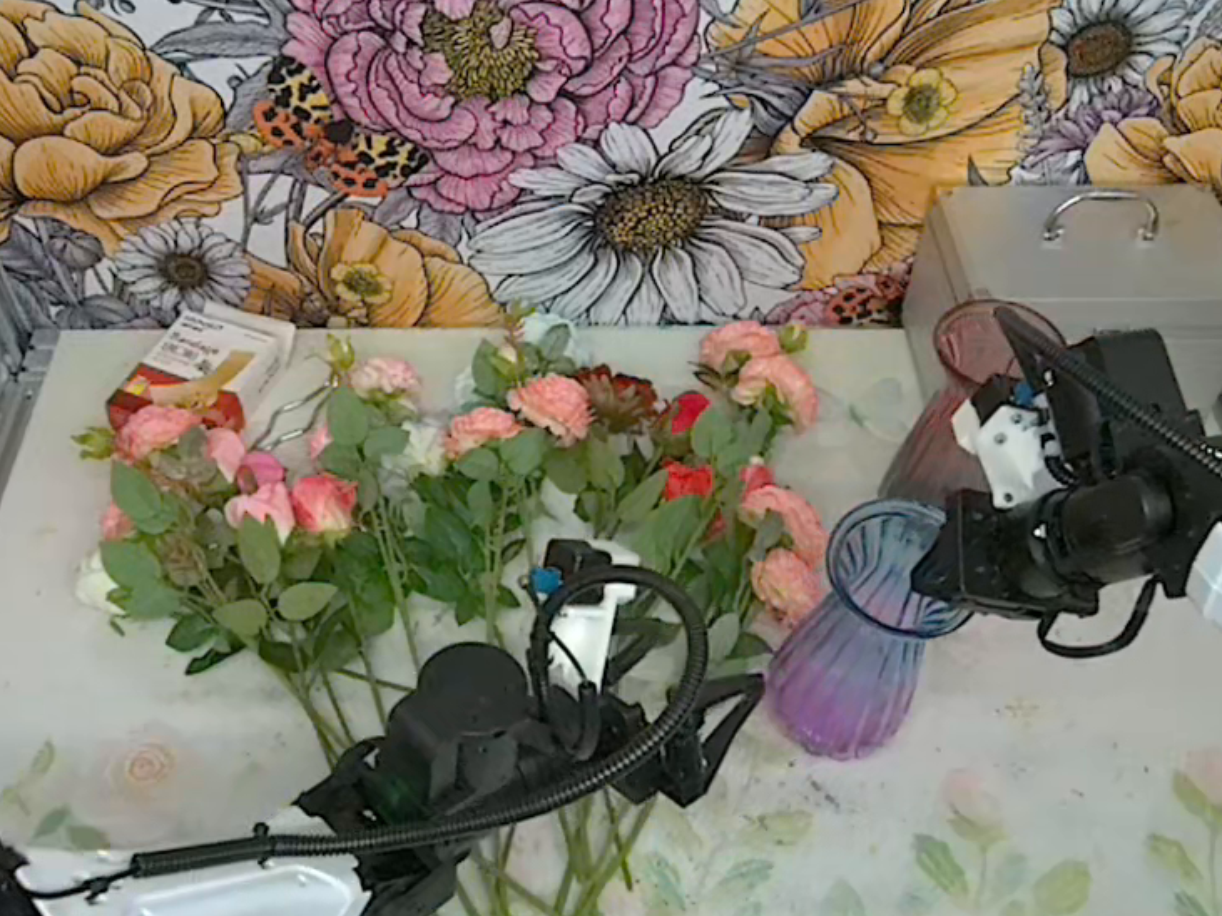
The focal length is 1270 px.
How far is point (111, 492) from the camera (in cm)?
100.1
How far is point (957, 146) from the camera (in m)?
1.12
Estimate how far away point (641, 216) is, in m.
1.18
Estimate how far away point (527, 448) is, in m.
1.08
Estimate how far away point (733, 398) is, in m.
1.14
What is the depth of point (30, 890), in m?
0.48
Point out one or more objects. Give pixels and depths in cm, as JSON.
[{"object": "red white small box", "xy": [216, 360], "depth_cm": 116.7}]
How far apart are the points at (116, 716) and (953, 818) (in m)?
0.63
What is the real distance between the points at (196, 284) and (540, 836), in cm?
64.0
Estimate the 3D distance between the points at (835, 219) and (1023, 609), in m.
0.53
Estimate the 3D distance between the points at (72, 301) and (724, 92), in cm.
66.4
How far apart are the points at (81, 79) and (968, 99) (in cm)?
74.6
